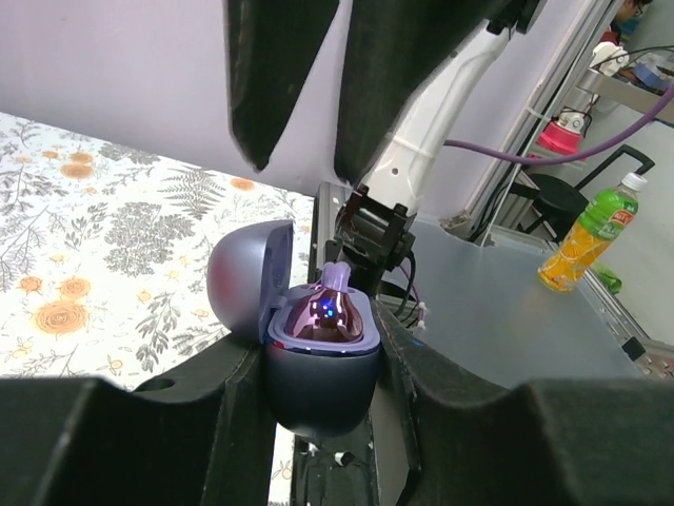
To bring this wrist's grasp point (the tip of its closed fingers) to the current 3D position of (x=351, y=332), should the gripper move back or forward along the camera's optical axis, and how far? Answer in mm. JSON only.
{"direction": "back", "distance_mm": 51}

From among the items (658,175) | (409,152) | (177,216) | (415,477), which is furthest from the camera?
(658,175)

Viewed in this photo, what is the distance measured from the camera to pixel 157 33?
0.616 meters

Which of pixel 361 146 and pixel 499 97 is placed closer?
pixel 361 146

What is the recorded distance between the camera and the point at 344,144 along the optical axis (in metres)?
0.086

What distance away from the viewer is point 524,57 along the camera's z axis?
0.636m

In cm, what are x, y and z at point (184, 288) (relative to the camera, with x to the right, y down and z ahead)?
(-16.2, 3.5, 46.5)

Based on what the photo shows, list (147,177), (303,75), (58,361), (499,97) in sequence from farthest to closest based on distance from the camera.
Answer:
(499,97) → (147,177) → (58,361) → (303,75)

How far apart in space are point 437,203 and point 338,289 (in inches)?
28.45

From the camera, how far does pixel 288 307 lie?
0.104 metres

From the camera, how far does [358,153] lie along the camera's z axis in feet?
0.284

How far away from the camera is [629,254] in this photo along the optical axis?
229.6 cm

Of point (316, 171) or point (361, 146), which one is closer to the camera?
point (361, 146)

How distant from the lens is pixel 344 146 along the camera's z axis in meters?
0.086

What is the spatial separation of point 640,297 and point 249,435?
2679 mm

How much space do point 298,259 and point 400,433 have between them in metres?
0.495

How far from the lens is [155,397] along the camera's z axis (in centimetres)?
6.2

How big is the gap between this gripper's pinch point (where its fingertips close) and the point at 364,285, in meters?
0.355

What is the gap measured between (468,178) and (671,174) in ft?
6.889

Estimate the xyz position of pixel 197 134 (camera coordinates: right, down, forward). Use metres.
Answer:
(-0.225, -0.210, 0.706)

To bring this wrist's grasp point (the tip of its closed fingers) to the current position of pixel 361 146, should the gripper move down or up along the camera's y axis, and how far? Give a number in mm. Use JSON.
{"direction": "up", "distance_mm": 41}

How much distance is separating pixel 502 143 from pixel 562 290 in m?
0.277

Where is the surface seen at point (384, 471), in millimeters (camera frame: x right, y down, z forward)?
(13, 51, 98)

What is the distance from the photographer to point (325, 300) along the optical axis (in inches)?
4.07

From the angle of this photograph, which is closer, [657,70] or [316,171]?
[316,171]

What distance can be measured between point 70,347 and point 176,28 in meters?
0.490

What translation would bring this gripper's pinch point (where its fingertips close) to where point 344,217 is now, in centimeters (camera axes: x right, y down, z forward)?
(1.9, -6.1, 30.5)
